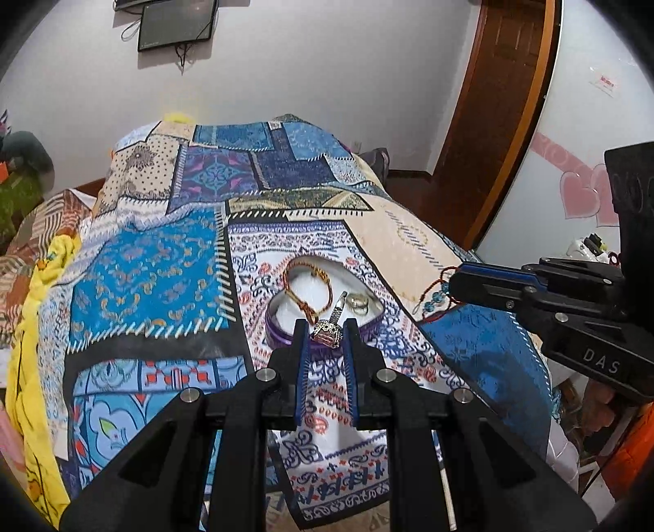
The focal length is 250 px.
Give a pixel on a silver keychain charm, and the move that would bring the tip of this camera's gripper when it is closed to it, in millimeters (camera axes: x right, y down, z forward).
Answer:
(327, 330), offset (0, 1, 0)

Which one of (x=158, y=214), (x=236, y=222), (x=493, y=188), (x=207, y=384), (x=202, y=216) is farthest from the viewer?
(x=493, y=188)

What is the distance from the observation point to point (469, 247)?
1.22m

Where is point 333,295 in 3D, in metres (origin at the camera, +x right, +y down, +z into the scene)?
(0.005, 0.029, 0.232)

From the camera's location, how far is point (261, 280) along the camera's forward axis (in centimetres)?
25.2

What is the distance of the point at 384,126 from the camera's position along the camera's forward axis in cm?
164.5

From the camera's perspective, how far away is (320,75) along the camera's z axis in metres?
1.21

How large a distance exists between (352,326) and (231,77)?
4.836ft

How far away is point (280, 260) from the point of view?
27.7 centimetres

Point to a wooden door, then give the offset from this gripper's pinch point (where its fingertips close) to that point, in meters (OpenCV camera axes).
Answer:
(498, 102), offset (1.242, -1.206, 1.098)

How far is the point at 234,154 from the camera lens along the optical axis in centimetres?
57.6

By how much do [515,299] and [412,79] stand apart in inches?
77.41

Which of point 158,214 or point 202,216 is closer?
point 202,216

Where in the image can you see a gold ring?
(359, 302)

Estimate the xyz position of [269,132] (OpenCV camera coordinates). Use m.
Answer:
(-0.187, -0.422, 0.718)

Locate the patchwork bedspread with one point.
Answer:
(155,262)

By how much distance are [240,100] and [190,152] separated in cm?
88.5

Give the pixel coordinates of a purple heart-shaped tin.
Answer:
(282, 327)

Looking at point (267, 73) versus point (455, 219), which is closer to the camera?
point (267, 73)

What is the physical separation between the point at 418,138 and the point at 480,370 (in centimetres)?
211.6

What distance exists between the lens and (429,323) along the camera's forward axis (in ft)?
0.81

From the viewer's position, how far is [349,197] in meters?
0.44

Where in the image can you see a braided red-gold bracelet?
(305, 282)
